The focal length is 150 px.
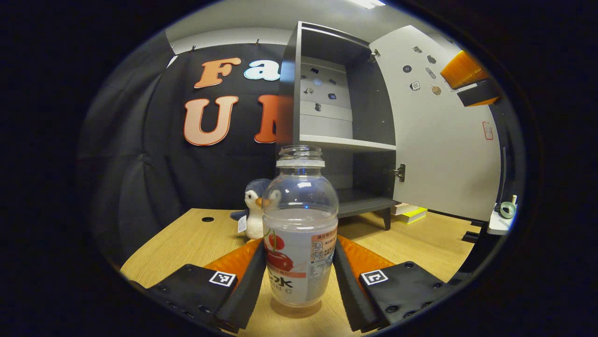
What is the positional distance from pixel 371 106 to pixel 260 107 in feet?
1.74

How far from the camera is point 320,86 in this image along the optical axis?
612mm

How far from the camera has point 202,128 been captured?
2.040 feet

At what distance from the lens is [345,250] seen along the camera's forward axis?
101mm

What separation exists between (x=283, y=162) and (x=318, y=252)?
3.00 inches

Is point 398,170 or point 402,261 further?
point 398,170

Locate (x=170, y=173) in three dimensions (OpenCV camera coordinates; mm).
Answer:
(-706, 19, 606)

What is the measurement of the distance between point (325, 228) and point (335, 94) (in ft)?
2.42

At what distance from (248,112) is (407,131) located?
69.7 centimetres

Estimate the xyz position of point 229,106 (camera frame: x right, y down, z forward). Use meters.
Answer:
(-0.353, -0.374, 0.648)

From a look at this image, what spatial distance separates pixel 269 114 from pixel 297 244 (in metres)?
0.72

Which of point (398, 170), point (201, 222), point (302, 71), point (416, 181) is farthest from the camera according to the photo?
point (302, 71)

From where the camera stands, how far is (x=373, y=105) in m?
0.50

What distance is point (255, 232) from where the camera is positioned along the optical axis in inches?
14.64

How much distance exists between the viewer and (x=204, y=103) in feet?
2.01

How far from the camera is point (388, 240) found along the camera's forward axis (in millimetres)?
367

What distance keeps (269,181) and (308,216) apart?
0.30 meters

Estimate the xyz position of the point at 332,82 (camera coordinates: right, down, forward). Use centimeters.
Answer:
(17.8, -51.8, 62.9)

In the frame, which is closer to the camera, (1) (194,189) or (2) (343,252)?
(2) (343,252)

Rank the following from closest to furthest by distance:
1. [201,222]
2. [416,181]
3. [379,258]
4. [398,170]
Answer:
1. [379,258]
2. [416,181]
3. [398,170]
4. [201,222]

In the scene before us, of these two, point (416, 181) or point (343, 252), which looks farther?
point (416, 181)

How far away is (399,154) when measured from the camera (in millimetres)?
394

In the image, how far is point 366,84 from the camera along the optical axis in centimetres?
51.5
